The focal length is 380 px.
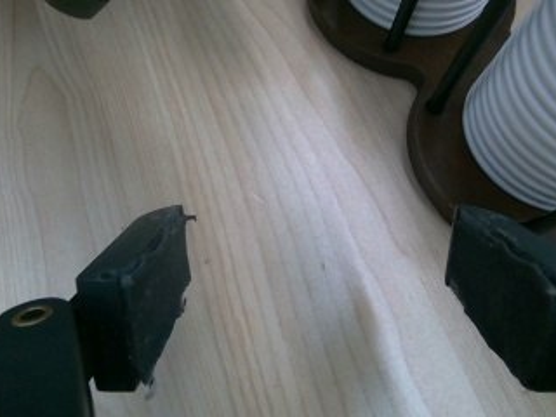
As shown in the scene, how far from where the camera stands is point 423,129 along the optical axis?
16.3 cm

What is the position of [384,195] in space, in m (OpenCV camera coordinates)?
(0.047, -0.006, 0.163)

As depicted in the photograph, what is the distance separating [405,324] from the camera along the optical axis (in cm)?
14.4

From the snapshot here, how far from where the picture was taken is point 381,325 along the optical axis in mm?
144

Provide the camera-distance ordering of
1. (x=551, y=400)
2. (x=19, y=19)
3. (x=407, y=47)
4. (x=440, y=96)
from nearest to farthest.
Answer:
(x=551, y=400) < (x=440, y=96) < (x=407, y=47) < (x=19, y=19)

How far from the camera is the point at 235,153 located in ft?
0.559

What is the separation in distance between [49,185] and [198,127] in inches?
2.70

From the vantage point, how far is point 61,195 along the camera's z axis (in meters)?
0.163

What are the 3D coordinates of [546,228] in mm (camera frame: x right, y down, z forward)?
(95, 7, 130)

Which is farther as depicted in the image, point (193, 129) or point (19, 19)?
point (19, 19)

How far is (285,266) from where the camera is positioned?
15.2cm

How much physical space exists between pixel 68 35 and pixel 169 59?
0.181ft

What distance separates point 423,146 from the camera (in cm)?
16.0

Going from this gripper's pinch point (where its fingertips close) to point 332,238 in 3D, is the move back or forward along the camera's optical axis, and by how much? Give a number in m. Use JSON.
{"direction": "forward", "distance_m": 0.044}

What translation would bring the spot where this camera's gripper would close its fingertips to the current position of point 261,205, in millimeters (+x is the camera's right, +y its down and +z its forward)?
(-19, -8, 49)

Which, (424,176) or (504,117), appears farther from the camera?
(424,176)

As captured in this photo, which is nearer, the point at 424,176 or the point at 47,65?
the point at 424,176

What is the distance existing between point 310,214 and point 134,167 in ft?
0.262

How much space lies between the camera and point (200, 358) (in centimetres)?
14.0

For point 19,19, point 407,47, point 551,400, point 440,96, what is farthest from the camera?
point 19,19

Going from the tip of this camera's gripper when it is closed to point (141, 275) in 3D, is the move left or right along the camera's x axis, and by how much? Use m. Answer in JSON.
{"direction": "left", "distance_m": 0.036}

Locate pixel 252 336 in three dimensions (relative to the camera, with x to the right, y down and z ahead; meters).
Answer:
(-0.009, 0.048, 0.143)

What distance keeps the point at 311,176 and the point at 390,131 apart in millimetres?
44

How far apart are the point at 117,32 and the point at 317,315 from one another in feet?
0.563

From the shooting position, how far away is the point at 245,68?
0.187 meters

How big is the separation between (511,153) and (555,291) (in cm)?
9.1

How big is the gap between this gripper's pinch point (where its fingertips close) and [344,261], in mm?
46
